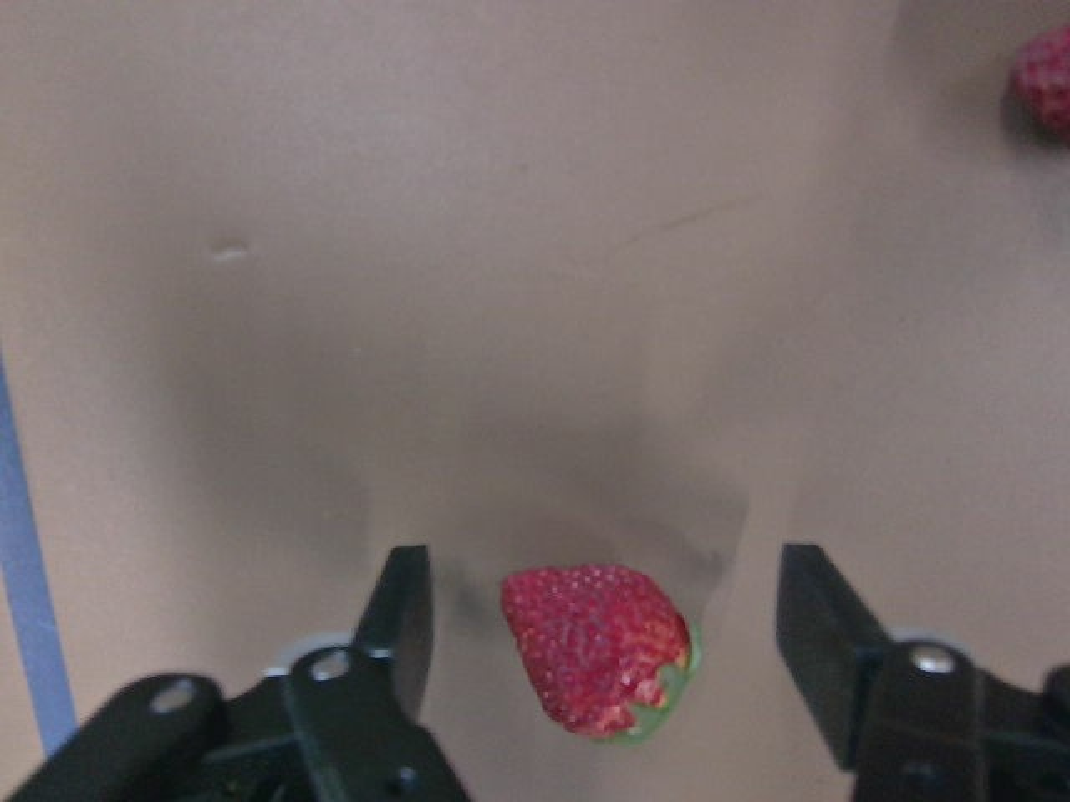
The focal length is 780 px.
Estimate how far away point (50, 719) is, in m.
0.180
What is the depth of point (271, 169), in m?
0.129
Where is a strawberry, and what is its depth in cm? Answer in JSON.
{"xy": [607, 647], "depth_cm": 13.7}
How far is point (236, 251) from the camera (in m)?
0.134
